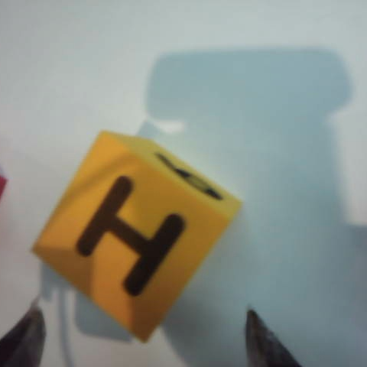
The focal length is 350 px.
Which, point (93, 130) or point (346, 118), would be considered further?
point (93, 130)

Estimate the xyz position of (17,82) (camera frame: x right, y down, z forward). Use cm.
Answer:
(-7.9, -4.8, 16.5)

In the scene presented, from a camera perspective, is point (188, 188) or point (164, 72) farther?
point (164, 72)

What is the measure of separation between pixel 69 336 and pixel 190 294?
66mm

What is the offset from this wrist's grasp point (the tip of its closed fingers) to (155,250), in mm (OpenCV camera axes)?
(3, -18, 4)

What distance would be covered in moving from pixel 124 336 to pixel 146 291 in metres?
0.08

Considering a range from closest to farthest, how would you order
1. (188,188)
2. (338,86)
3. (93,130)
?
(188,188), (338,86), (93,130)

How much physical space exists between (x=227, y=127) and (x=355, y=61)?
0.05 metres

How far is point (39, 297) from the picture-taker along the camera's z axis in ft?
0.56

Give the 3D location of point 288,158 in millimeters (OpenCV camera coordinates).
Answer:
(43, -10, 143)

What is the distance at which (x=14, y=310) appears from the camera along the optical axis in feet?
0.57

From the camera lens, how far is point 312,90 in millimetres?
139

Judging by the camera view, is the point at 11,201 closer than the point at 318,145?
No

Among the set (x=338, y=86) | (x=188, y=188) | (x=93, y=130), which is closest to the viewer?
(x=188, y=188)

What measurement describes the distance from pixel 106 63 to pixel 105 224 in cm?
8.6

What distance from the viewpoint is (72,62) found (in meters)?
0.16

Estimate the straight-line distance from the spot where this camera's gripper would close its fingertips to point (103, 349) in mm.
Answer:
86

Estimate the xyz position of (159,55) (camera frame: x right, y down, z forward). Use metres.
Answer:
(-0.010, -0.056, 0.151)

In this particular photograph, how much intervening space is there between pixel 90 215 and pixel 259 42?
3.82 inches

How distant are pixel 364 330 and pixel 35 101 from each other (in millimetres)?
174

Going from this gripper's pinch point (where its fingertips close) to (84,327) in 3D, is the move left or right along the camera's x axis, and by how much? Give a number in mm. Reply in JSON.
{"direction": "left", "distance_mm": 37}

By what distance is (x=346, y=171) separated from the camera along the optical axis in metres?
0.14

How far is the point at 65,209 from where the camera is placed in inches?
4.15

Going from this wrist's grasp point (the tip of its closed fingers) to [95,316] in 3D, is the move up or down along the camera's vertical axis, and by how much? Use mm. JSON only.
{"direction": "down", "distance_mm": 27}

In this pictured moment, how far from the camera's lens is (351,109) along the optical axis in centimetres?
13.7

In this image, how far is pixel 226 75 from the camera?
146 millimetres

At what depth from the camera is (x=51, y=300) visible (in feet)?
0.56
